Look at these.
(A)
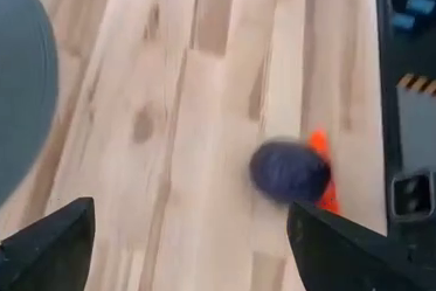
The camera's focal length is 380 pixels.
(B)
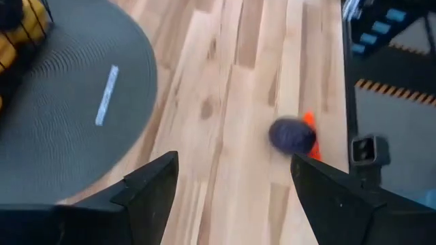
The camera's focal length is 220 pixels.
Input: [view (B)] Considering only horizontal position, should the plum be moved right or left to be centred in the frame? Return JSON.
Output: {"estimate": "left"}
